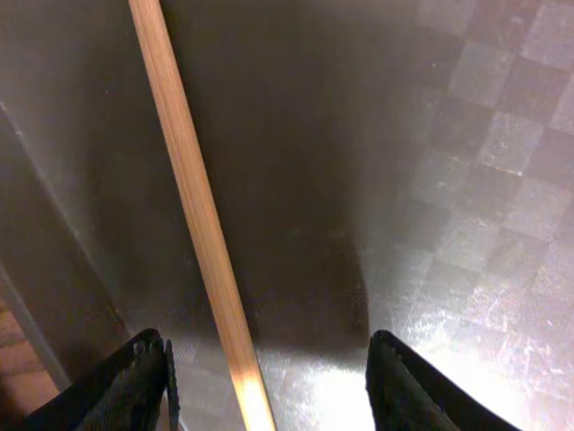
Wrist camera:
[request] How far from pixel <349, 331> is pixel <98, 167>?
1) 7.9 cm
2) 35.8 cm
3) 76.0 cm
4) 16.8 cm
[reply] 1
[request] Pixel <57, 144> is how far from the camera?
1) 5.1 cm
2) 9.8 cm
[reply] 2
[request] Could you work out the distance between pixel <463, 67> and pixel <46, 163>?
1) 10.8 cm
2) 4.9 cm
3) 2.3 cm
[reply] 1
